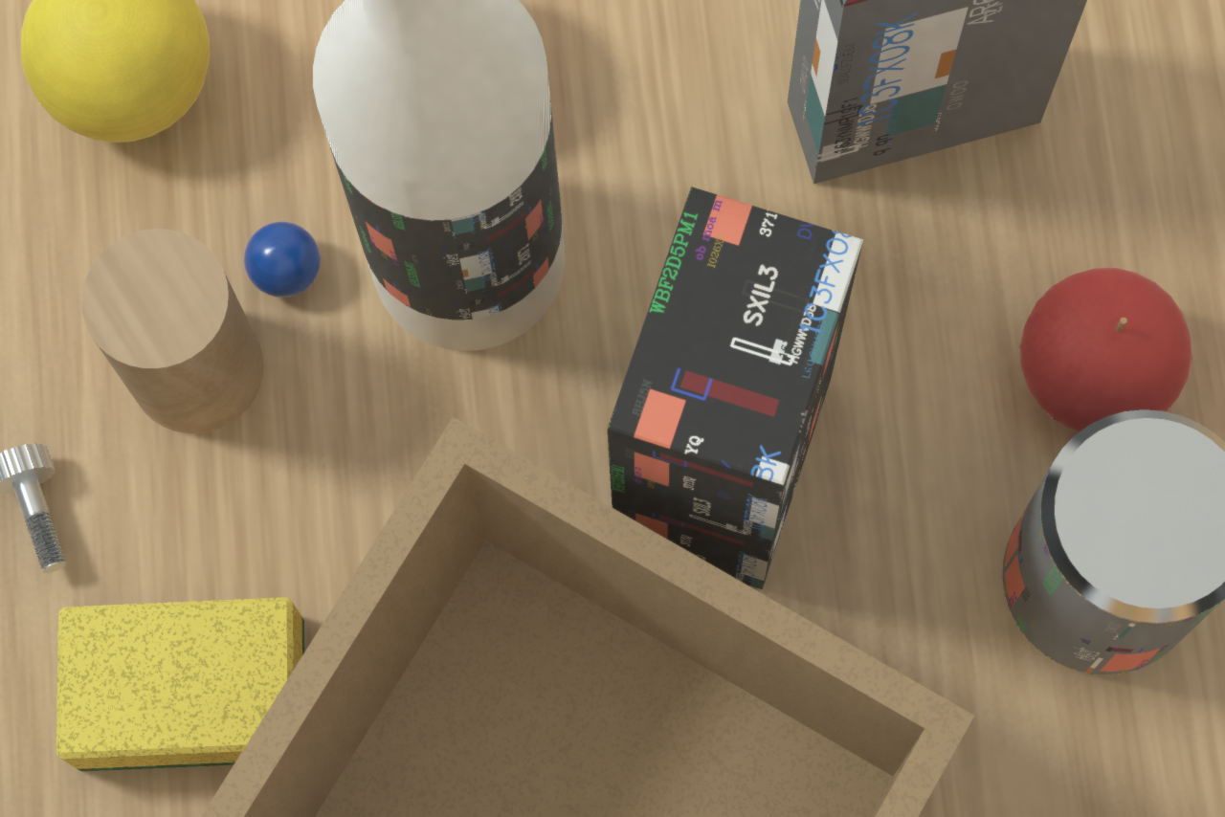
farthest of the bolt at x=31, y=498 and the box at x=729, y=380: The bolt.
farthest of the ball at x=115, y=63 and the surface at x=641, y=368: The ball at x=115, y=63.
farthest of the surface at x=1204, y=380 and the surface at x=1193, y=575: The surface at x=1204, y=380.
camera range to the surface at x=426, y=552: 35.6 inches.
